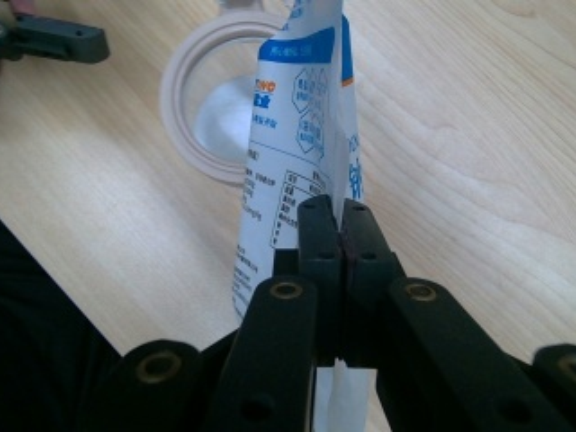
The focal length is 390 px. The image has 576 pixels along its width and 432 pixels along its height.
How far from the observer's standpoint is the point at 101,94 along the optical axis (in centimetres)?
27.6

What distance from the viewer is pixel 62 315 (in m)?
0.319

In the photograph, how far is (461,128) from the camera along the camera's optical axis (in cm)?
26.1

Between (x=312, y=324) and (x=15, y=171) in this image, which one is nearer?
(x=312, y=324)

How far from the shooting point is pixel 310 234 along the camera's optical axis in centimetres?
9.2

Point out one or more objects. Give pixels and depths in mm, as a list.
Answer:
- packet [299,116]: 137 mm

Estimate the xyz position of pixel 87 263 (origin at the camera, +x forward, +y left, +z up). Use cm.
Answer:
(27.0, 13.7, -3.3)

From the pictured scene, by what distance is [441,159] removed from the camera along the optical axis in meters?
0.261

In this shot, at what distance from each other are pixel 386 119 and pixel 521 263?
131 mm

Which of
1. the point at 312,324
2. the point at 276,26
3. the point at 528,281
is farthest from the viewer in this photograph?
the point at 528,281

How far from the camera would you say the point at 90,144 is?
0.900ft

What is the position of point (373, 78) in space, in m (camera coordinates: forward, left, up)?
(0.266, -0.059, 0.094)

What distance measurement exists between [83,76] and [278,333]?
0.283 metres

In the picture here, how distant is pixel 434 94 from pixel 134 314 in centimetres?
25.3

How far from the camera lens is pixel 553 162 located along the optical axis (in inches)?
10.11

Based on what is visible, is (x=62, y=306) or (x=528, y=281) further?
(x=62, y=306)

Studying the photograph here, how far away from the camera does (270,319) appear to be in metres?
0.066

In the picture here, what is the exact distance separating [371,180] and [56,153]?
219 mm
